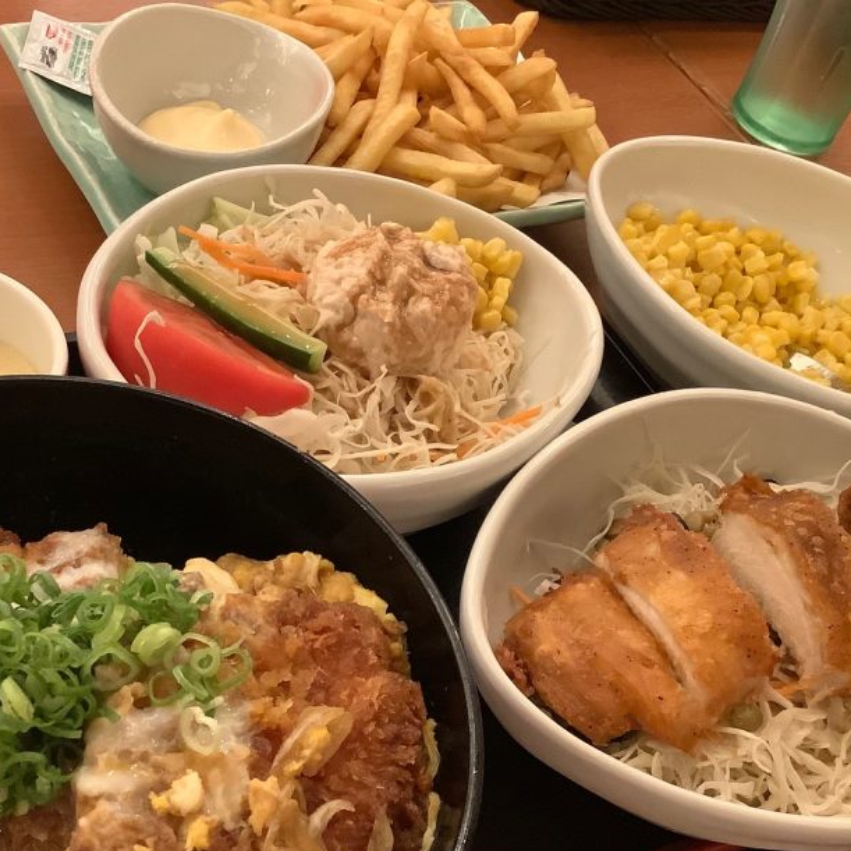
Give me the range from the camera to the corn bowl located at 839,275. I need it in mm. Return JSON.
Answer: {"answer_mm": 480}
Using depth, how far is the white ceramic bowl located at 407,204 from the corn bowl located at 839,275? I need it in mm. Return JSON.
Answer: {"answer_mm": 166}
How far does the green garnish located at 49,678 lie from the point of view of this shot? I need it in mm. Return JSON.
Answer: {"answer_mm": 253}
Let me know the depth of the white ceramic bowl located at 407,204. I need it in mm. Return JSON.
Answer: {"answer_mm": 423}
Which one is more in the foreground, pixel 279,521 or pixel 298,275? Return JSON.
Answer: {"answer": "pixel 279,521"}
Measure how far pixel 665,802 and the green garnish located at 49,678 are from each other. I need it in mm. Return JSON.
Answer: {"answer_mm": 138}
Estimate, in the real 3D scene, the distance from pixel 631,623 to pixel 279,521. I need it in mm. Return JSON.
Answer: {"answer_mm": 90}
